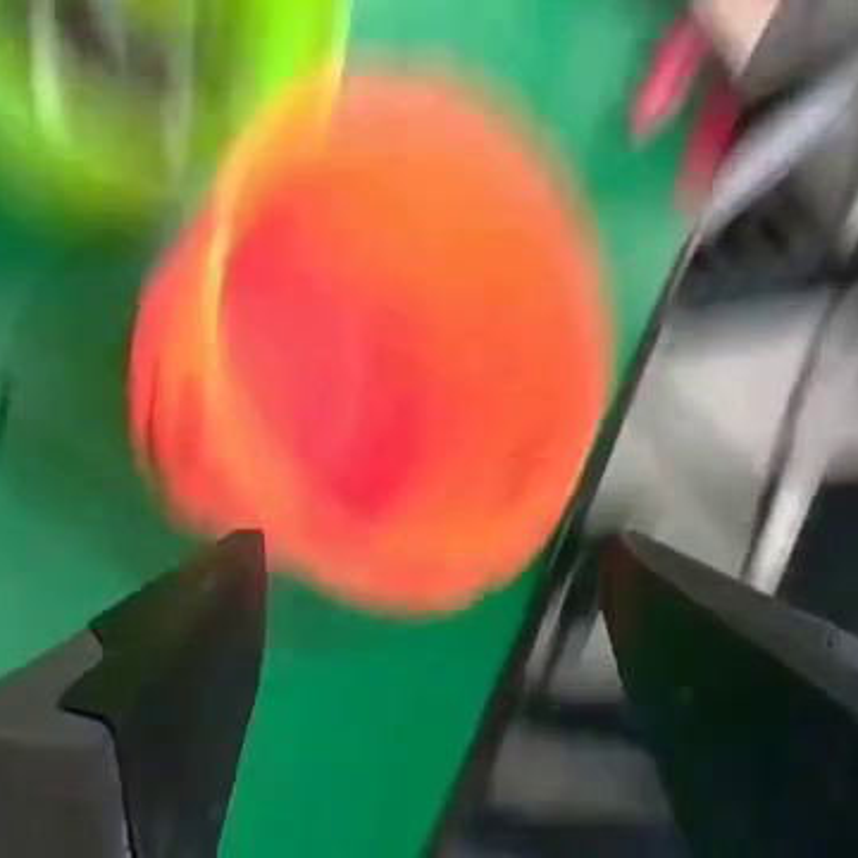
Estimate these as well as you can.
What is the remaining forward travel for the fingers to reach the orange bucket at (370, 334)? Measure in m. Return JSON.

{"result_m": 0.296}

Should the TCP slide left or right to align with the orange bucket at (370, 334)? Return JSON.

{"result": "left"}

